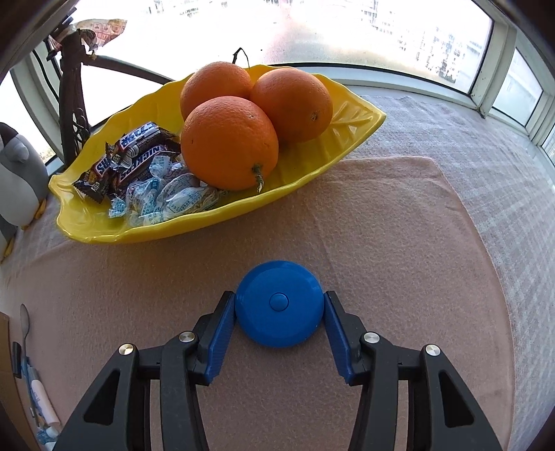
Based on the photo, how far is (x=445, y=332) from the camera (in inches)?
4.28

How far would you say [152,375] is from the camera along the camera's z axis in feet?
0.201

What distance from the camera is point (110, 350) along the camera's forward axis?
10.9 cm

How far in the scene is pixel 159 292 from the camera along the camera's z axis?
0.427 feet

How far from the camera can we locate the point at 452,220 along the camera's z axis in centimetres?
14.7

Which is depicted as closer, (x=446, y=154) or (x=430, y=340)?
(x=430, y=340)

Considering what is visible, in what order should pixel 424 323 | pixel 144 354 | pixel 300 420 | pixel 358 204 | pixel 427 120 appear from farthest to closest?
pixel 427 120 > pixel 358 204 > pixel 424 323 > pixel 300 420 > pixel 144 354

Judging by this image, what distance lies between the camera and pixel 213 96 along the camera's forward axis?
0.144 meters

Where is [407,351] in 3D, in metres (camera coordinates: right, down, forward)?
(0.053, 0.045, 0.068)

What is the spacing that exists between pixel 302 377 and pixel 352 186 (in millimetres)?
145

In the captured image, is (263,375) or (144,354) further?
(263,375)

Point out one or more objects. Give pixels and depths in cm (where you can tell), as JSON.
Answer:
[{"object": "yellow leaf-shaped dish", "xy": [347, 128], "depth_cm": 15.5}, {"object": "round blue disc", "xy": [279, 304], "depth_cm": 10.6}, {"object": "spoon", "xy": [24, 323]}]

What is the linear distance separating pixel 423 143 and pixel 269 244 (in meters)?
0.227

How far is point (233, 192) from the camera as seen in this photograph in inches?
5.70

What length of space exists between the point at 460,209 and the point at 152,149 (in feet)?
1.002

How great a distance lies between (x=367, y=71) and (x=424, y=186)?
264 mm

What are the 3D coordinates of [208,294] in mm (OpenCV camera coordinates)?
(-45, 34, 130)

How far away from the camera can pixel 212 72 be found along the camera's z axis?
0.135 m
